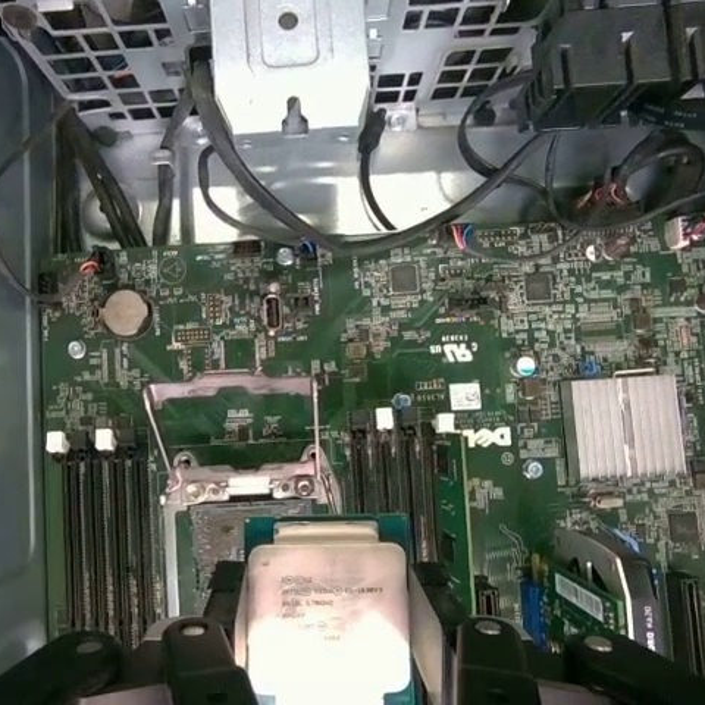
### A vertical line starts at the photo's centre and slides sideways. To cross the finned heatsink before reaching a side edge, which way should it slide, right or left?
Right

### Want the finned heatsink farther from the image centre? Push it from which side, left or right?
Left

